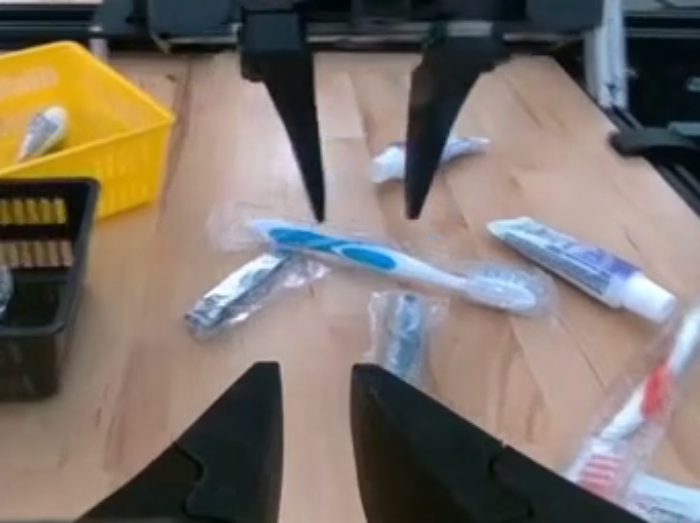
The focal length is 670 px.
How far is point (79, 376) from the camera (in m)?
0.296
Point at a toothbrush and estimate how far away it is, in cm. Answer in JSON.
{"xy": [495, 286], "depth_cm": 33.2}
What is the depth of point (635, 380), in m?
0.301
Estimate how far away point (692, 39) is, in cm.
59.2
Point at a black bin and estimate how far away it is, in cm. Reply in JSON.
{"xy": [13, 224], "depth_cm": 33.3}
